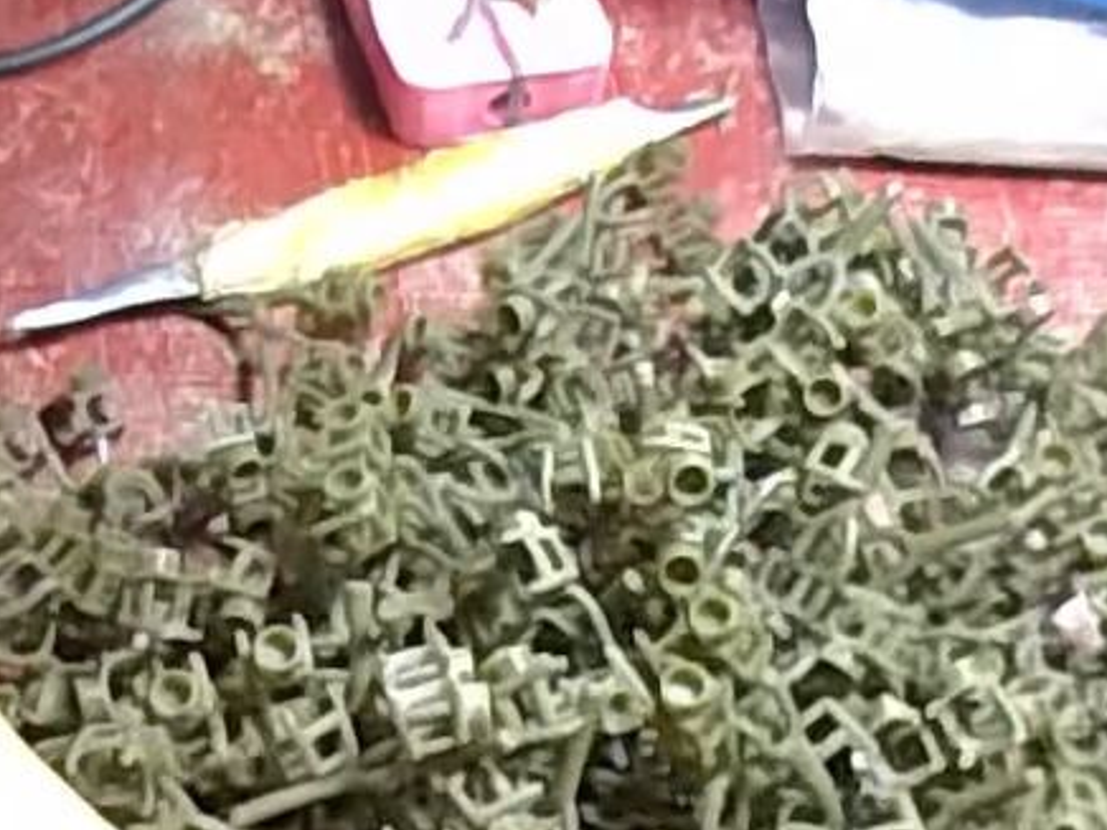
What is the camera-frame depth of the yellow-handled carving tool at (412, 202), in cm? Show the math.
Opposite edges: (10, 339), (728, 101)
True size across the line of sight ≈ 14.5 cm
Size in the image = √((728 - 10)² + (339 - 101)²) = 756 px
Focal length ≈ 1720 px
Depth = focal length × true size / size in the image = 1720 × 14.5 / 756 = 33.0 cm
